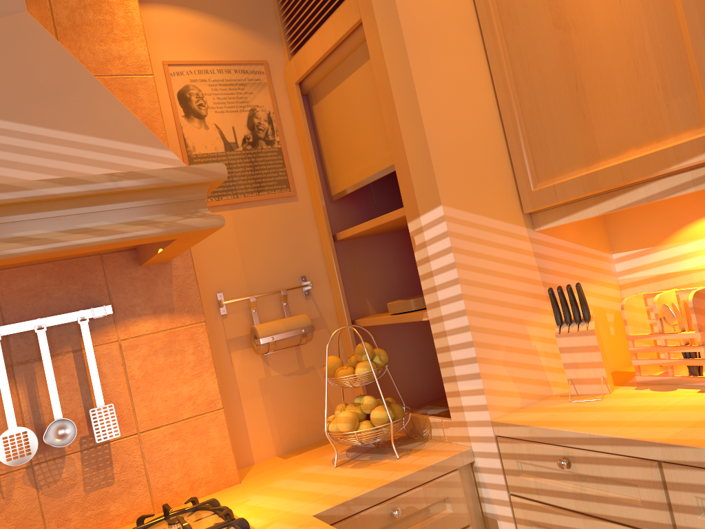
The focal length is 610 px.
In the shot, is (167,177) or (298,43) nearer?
(167,177)

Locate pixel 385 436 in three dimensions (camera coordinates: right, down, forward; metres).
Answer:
(0.09, 0.48, 1.72)

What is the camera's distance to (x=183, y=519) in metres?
1.42

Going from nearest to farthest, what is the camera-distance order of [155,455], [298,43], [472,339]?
[472,339] → [155,455] → [298,43]

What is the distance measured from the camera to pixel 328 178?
2174 millimetres

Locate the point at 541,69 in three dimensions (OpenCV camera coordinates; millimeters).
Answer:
(483, -499, 1560)

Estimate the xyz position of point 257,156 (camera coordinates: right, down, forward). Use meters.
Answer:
(-0.33, -0.37, 2.09)

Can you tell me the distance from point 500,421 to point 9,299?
127 centimetres

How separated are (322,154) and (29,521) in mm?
1407

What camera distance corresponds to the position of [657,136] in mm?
1328

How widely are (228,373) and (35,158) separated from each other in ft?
3.15

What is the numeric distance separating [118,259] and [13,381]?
40cm

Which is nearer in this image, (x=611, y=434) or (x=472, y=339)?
(x=611, y=434)

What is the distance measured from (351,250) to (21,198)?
50.2 inches

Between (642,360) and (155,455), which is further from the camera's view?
(155,455)

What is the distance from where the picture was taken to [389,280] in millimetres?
2282

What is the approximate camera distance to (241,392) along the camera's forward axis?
1953mm

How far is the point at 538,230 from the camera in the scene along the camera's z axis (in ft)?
5.55

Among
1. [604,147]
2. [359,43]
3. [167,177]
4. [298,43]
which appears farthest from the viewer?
[298,43]

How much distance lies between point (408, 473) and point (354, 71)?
3.94 feet

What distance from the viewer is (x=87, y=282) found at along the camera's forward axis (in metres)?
1.64

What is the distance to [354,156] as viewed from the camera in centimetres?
200

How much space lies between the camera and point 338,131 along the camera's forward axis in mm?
2062
